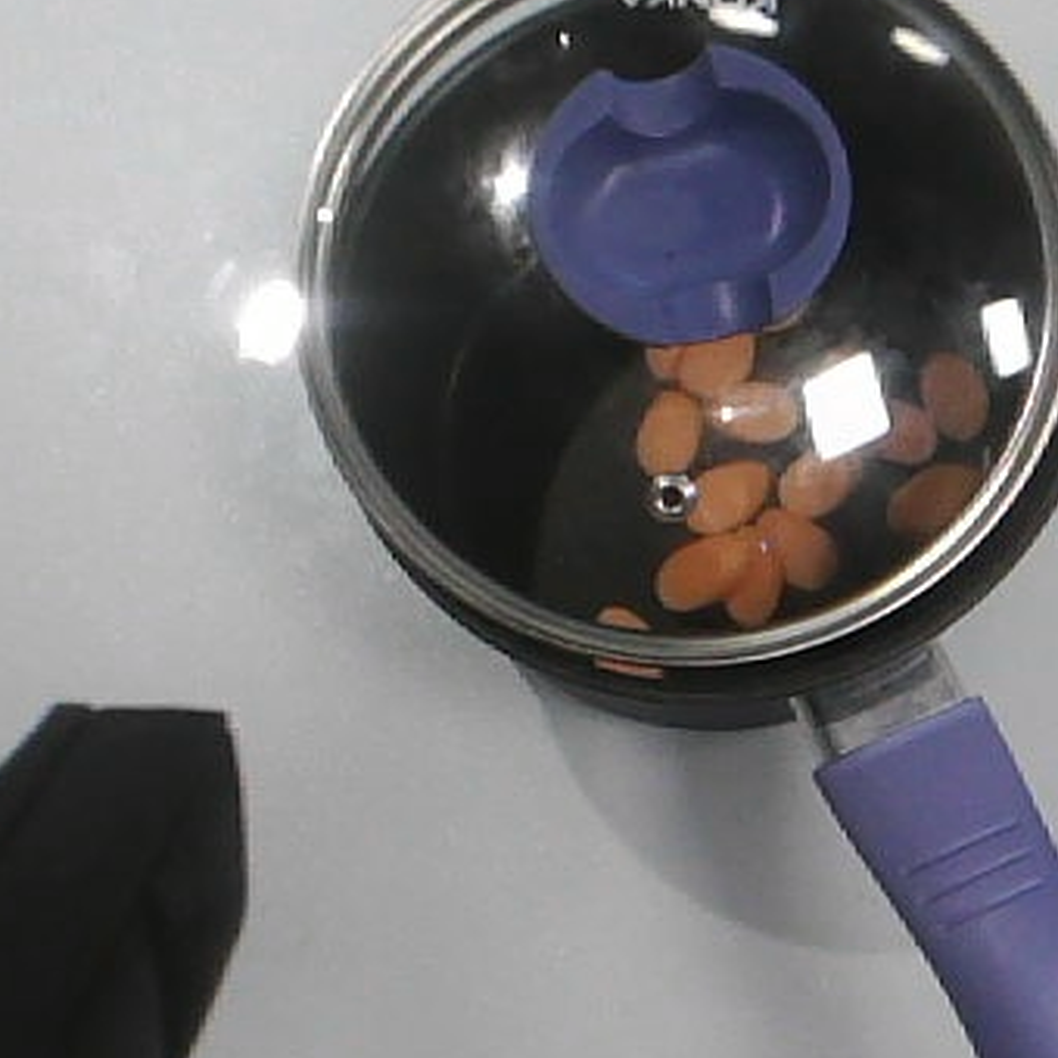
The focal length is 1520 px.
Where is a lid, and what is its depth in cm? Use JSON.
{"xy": [695, 244], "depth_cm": 29.0}
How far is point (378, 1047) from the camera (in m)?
0.381
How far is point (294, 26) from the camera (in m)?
0.473
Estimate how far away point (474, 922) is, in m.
0.389
